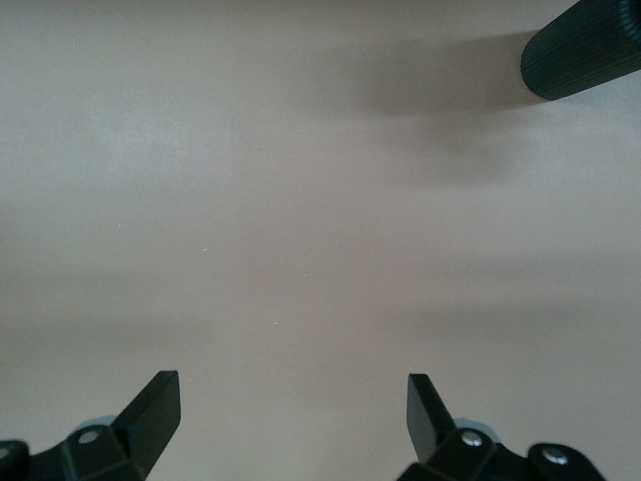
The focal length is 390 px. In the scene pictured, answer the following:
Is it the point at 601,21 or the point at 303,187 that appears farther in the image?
the point at 303,187

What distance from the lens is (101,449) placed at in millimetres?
103

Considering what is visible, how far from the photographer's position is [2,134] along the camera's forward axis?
1.815ft

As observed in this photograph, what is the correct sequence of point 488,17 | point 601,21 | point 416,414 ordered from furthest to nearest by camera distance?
point 488,17 → point 601,21 → point 416,414

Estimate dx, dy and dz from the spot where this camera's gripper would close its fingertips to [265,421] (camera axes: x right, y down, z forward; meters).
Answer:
(-0.080, 0.224, 0.446)

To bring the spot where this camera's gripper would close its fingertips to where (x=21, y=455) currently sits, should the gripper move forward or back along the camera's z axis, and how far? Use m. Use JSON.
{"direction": "back", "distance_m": 0.052}

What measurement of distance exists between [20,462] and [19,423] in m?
0.704

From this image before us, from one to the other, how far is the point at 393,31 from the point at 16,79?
20.88 inches

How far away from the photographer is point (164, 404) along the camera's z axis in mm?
135

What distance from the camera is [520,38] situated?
1.703 ft

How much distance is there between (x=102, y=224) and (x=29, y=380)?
11.21 inches

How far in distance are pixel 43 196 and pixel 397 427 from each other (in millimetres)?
639

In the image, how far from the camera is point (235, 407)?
1.994ft

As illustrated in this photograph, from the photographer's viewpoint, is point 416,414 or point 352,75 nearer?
point 416,414

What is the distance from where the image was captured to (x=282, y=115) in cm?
54.1

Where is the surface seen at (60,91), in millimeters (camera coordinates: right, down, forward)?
(-371, -213, 543)

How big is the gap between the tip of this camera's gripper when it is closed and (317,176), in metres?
0.418

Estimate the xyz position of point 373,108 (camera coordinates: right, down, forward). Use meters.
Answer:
(0.069, -0.185, 0.537)

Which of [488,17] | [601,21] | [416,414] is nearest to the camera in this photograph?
[416,414]

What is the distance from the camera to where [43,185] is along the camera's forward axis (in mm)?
563

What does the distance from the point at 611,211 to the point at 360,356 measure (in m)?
0.420

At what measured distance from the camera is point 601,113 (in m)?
0.531

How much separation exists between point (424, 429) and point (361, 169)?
455mm

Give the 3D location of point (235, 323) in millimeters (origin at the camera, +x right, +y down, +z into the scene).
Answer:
(-132, 123, 587)

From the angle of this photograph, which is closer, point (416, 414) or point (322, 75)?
point (416, 414)

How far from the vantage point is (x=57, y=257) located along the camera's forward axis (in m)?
0.579

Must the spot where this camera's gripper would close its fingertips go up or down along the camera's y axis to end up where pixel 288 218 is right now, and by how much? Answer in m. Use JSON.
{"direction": "up", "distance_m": 0.093}
